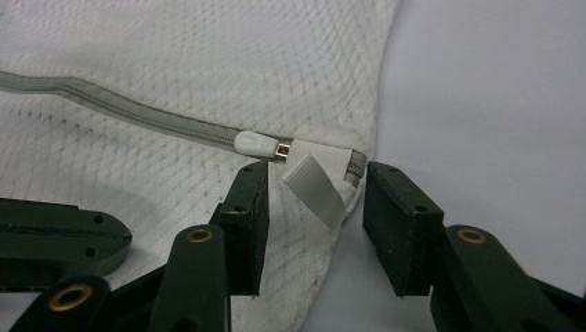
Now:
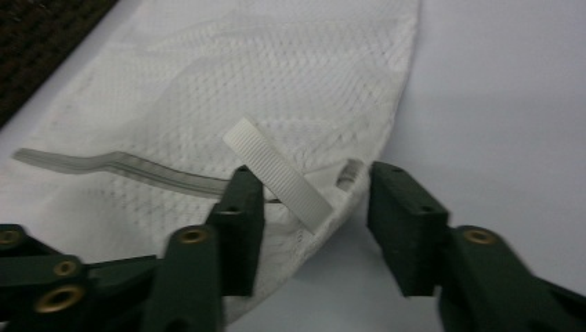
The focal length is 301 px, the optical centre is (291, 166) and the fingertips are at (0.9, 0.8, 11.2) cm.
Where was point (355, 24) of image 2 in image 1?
out of view
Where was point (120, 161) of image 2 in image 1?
[76, 86]
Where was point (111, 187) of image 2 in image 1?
[61, 113]
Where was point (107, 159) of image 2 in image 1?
[58, 83]
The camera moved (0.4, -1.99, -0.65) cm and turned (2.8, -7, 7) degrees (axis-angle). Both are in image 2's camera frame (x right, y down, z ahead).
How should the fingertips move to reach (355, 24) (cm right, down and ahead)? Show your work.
In image 1: out of view, so can't triangulate
Estimated depth ≈ 19.3 cm
Right of the camera = (x - centre x) × depth / focal length = (355 - 291) × 19.3 / 301 = 4.1 cm
Down from the camera = (y - centre y) × depth / focal length = (24 - 166) × 19.3 / 301 = -9.1 cm
From the fingertips = (right, down, depth) - fingertips = (4.1, -9.1, 19.3) - (0.9, 0.8, 11.2) = (3.2, -9.9, 8.1) cm
Is that point where the fingertips would close? no
